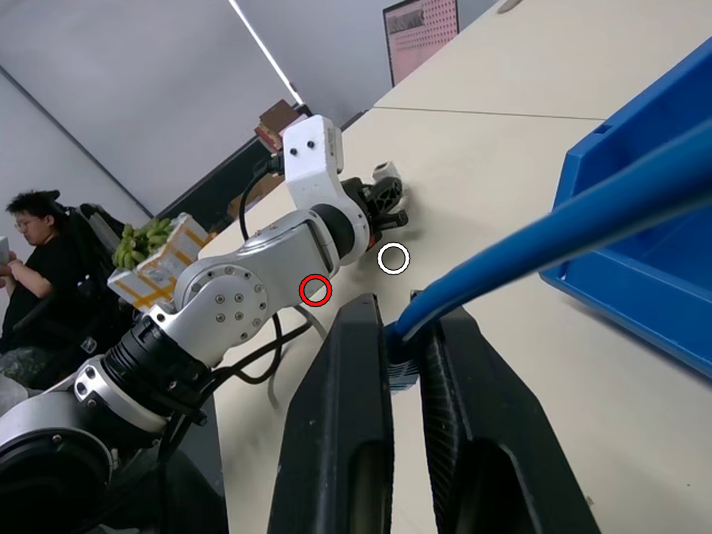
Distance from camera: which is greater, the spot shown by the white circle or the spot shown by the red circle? The spot shown by the white circle.
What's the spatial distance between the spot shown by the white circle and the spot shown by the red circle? Around 3.6 in.
